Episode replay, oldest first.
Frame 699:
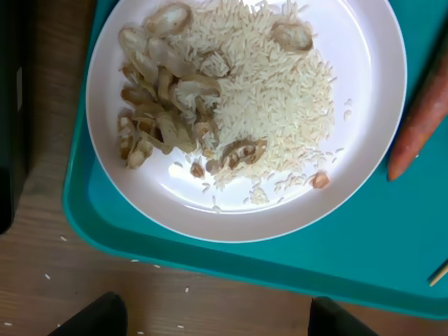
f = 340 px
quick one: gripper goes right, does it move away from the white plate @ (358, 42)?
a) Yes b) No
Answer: b
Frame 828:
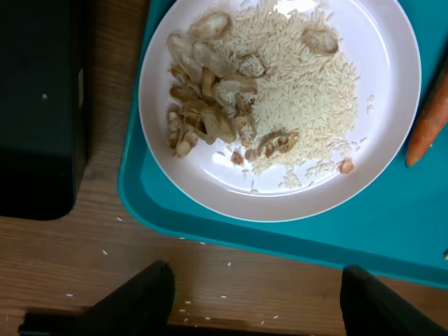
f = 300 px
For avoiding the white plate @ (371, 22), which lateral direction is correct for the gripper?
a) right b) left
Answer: b
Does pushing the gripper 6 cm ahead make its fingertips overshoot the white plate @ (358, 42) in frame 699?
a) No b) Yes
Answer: a
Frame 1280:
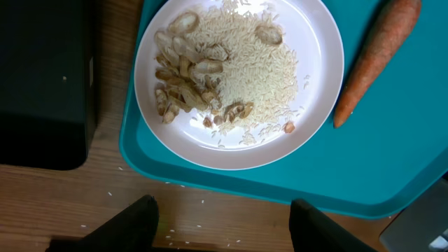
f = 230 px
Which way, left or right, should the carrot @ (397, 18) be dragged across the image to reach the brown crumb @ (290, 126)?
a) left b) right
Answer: a
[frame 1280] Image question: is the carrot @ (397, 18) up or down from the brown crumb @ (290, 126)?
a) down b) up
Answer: b
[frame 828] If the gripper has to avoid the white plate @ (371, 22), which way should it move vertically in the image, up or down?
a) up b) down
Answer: b
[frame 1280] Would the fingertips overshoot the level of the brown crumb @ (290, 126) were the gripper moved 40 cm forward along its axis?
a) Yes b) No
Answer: a
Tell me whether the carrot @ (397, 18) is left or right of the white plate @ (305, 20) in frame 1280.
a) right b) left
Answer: a
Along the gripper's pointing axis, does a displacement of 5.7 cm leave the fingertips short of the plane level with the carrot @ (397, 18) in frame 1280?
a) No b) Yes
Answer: b
